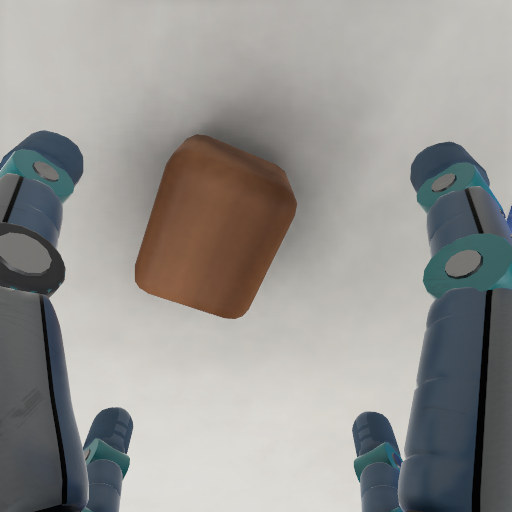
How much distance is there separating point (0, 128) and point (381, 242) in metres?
0.167

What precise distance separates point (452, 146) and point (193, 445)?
22.0cm

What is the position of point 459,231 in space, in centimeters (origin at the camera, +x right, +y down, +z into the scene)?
(3.8, -0.5, 6.8)

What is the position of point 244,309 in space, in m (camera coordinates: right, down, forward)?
(-0.004, 0.019, 0.133)

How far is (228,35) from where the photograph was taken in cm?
13.1

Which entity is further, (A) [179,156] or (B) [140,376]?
(B) [140,376]

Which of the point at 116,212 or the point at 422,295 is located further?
the point at 422,295

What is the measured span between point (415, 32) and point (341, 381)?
0.171 m

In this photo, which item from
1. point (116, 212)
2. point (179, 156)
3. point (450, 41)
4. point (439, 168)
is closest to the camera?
point (439, 168)

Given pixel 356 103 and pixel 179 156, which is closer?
pixel 179 156

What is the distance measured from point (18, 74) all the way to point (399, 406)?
24.9 centimetres

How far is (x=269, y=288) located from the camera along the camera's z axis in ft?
0.588

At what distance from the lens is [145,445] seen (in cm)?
22.9

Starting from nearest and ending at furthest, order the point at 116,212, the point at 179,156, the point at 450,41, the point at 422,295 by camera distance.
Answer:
the point at 179,156
the point at 450,41
the point at 116,212
the point at 422,295

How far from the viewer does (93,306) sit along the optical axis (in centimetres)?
18.2

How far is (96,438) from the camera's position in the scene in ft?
0.425

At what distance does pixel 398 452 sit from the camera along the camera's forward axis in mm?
132

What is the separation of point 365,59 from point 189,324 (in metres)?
0.142

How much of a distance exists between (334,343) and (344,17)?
0.148m

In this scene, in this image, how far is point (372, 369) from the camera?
0.205 m

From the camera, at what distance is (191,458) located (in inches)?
9.27

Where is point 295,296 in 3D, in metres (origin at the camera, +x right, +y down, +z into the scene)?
(0.020, 0.020, 0.182)

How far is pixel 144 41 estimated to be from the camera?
131 mm
